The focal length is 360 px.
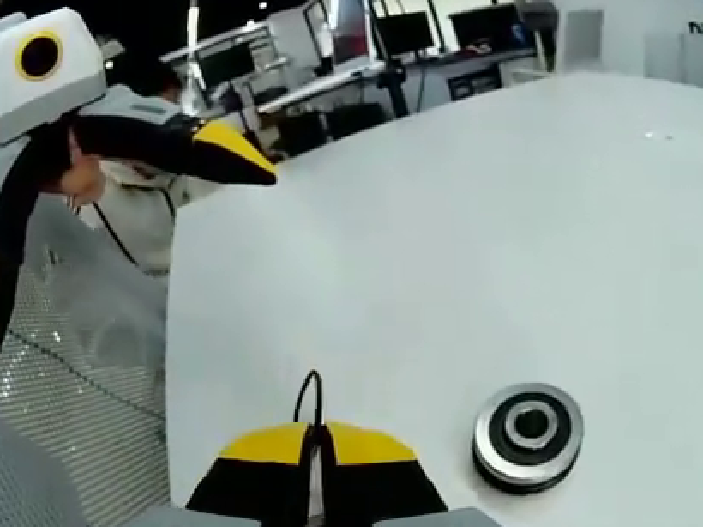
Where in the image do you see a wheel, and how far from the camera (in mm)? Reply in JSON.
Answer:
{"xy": [528, 435], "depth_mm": 107}

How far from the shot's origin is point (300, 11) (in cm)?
396.6

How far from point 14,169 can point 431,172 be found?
0.38 m

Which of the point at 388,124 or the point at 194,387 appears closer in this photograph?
the point at 194,387

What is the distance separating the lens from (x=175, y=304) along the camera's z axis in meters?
0.28

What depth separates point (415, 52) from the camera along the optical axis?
237.4cm

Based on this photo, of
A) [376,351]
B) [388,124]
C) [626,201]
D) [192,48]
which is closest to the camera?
[376,351]

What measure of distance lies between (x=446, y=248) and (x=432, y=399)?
5.08 inches

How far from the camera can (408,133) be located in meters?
0.58

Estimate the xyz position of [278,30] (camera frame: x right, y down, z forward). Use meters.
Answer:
(-0.896, -3.048, 3.976)

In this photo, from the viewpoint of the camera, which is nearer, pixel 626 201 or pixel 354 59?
pixel 626 201

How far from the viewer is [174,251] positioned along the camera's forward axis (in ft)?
1.30

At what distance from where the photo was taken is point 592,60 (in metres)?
1.25

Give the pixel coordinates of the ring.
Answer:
(309, 397)

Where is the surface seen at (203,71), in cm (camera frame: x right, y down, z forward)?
(-144.3, -190.4, 302.0)

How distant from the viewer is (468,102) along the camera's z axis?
696 millimetres

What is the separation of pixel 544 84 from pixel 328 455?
93.7 cm

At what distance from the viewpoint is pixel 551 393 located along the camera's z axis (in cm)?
11.8

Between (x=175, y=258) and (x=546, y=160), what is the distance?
0.43 m
